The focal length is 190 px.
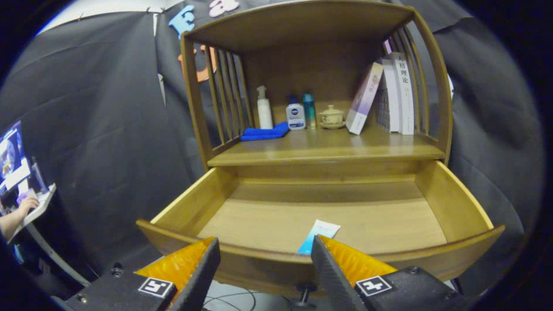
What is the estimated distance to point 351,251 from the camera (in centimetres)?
10.5

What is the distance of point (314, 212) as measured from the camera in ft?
1.218

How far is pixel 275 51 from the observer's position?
23.86 inches

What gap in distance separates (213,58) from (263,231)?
56.7 cm

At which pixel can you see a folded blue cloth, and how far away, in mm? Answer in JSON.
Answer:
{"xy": [264, 132], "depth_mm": 585}

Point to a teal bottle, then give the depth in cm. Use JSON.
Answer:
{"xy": [308, 110], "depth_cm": 63.5}

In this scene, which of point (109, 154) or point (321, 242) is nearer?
point (321, 242)

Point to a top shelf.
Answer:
(297,18)

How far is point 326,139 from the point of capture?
1.574 feet

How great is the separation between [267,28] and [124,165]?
3.452ft

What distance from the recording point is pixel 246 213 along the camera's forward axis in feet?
1.307

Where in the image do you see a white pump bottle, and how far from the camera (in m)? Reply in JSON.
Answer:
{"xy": [263, 109], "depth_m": 0.653}

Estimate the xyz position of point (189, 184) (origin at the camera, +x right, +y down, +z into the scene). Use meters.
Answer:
(-0.628, 0.234, 1.238)

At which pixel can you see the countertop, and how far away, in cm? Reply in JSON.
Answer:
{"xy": [332, 148], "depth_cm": 39.8}

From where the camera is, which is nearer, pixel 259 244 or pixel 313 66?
pixel 259 244

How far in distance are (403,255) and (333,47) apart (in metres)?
0.708

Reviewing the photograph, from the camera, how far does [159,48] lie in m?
0.923

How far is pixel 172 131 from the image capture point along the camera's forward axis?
1110 millimetres

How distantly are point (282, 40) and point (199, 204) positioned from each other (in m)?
0.607

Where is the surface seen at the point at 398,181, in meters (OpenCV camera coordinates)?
(0.325, 0.073, 0.415)

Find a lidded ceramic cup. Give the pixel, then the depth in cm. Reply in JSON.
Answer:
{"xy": [332, 118], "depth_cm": 57.1}

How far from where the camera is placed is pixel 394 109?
1.408 feet
